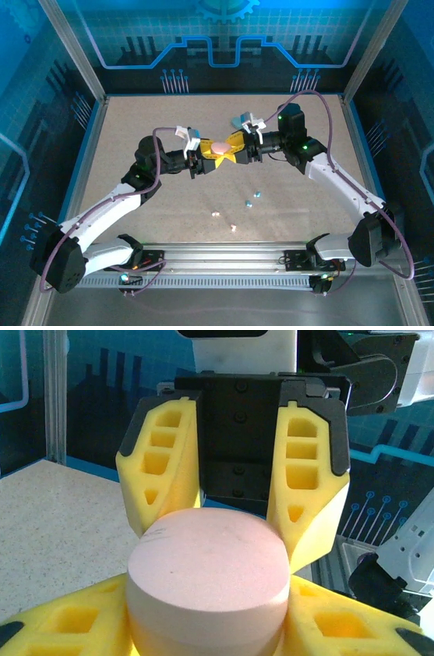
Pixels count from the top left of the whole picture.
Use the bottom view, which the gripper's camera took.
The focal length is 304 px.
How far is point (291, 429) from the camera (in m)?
0.117
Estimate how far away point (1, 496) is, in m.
0.621
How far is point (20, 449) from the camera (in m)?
0.739
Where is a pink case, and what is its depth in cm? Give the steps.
Location: (207, 577)
Edges: (126, 588), (289, 588)
Apparent size = 289 − 126 = 163 px
Real size ≈ 3.5 cm
Distance from the camera = focal length × real size ÷ apparent size = 304 × 3.5 ÷ 163 = 6.5 cm
